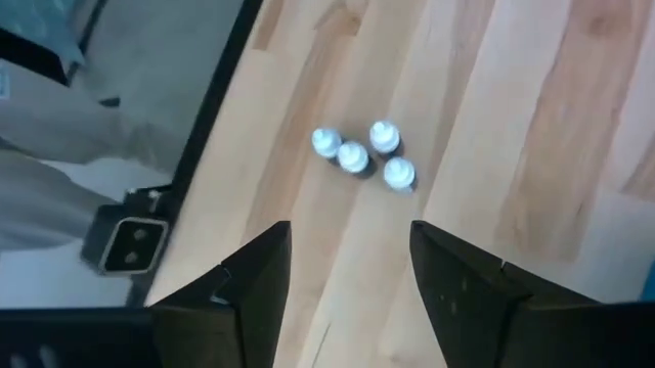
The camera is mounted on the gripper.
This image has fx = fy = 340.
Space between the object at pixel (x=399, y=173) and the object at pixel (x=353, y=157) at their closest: 13 mm
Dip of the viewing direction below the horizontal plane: 69°
